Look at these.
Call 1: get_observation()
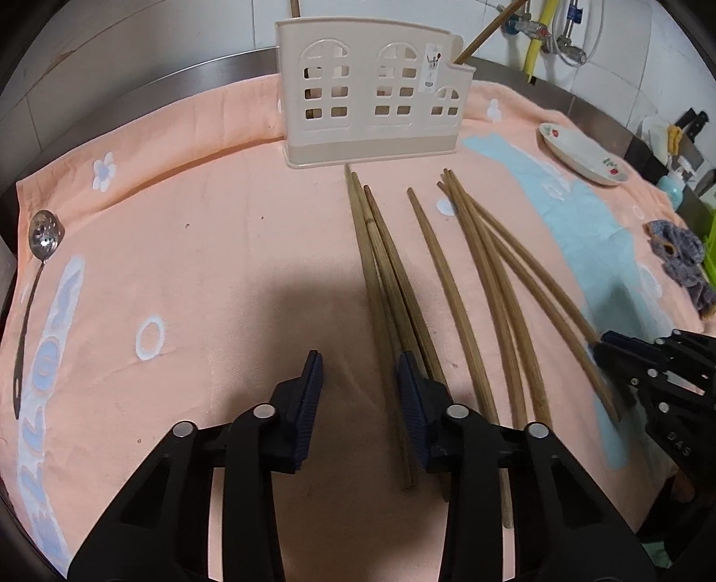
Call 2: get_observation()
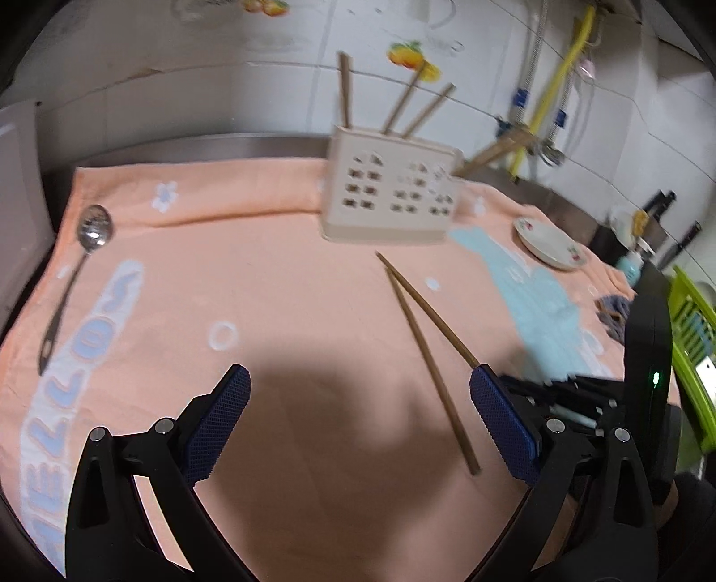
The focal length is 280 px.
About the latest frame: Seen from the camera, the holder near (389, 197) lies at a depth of 32.9 centimeters.
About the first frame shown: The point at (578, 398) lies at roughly 11.7 centimeters from the camera.
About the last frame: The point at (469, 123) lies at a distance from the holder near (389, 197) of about 27.7 centimeters.
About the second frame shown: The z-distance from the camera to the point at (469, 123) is 42.3 centimeters.
